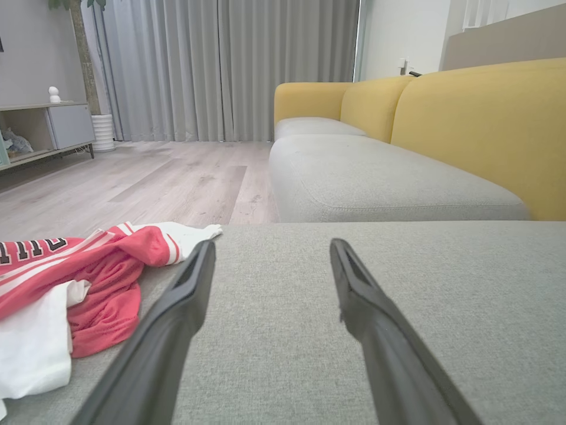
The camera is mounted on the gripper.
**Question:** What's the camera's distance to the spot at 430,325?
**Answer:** 24.1 cm

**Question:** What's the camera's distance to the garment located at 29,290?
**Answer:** 20.6 cm

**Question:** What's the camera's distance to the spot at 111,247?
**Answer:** 25.4 cm

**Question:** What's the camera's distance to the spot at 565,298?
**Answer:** 27.2 cm

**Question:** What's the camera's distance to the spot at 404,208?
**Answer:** 65.7 cm

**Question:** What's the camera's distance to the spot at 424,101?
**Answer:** 133.6 cm

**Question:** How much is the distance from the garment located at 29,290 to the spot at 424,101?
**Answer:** 151.0 cm

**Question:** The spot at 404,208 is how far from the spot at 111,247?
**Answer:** 59.0 cm

